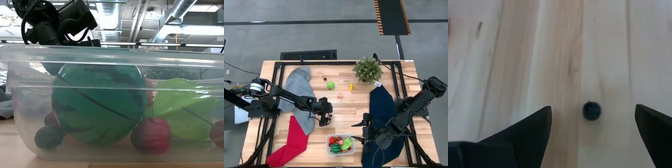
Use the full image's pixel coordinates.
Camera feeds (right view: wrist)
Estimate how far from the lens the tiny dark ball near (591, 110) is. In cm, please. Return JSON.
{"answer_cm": 12.3}
